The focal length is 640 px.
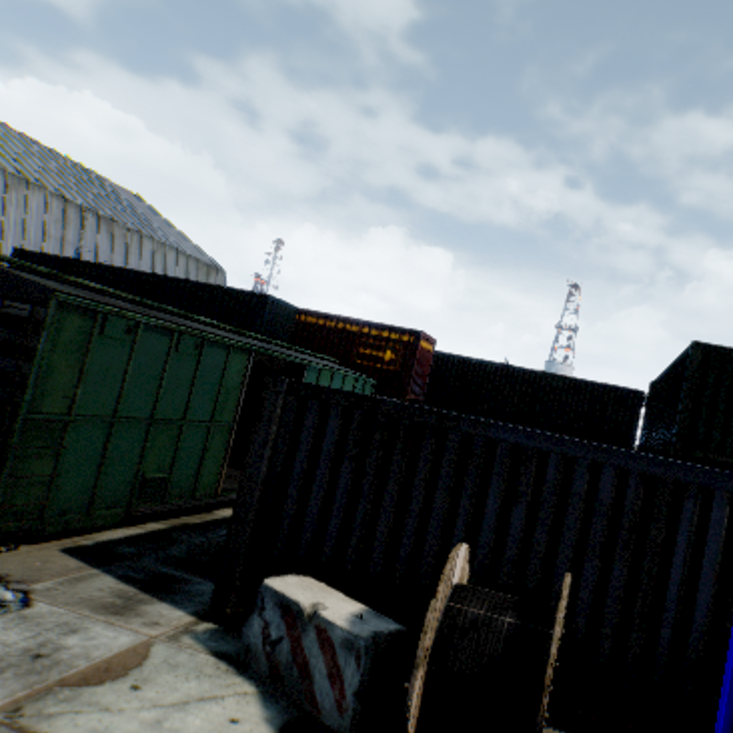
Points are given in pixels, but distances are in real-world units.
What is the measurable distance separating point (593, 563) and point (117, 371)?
25.0ft

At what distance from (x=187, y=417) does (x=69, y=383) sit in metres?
2.80

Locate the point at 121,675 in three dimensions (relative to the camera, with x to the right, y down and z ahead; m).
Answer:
(-2.20, 2.88, 6.51)

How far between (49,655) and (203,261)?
55.8m

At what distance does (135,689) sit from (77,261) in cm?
2618

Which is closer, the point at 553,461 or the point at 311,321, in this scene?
the point at 553,461

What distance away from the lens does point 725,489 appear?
6263mm

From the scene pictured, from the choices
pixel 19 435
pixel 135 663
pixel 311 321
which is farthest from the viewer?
pixel 311 321

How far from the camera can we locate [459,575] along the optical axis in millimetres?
6118

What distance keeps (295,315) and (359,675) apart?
76.2ft

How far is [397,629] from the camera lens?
6.33 metres

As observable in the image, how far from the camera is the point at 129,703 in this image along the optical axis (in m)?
6.03

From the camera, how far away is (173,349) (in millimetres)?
11631

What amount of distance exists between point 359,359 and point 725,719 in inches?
963

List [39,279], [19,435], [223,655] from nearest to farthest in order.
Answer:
[223,655] < [19,435] < [39,279]

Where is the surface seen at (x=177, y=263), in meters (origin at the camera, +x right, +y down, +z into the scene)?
(-15.01, -8.58, 56.46)

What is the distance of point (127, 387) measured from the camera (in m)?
10.8

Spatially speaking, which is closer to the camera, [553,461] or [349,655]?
[349,655]

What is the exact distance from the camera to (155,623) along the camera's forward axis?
308 inches

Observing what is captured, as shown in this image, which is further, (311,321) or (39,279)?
(311,321)

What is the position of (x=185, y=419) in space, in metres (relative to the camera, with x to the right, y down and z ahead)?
(-3.13, 0.95, 12.34)

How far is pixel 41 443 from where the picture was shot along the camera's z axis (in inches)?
379

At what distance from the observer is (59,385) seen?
31.8ft
